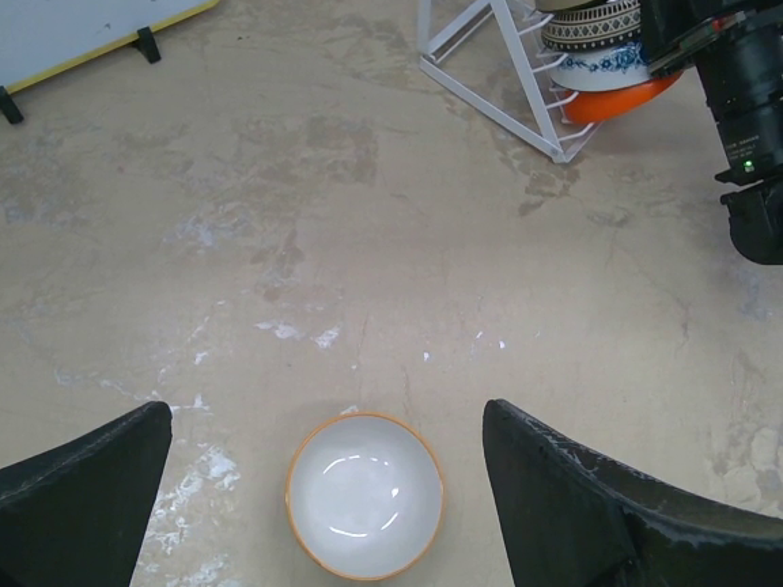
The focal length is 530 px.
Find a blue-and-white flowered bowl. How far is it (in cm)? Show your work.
Position in the image: (612, 68)
Endpoints: (595, 50), (603, 90)
Apparent span = √((603 - 595)² + (90 - 50)²) = 41 px
Physical span ≈ 3.5 cm
Distance from the camera = focal length × physical span / apparent span = 530 × 3.5 / 41 = 45.2 cm
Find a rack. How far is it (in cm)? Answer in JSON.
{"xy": [545, 98], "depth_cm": 52.9}
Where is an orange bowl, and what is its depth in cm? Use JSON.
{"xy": [590, 108], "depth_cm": 50.8}
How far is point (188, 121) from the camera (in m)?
0.519
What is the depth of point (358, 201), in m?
0.509
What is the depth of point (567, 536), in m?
0.089
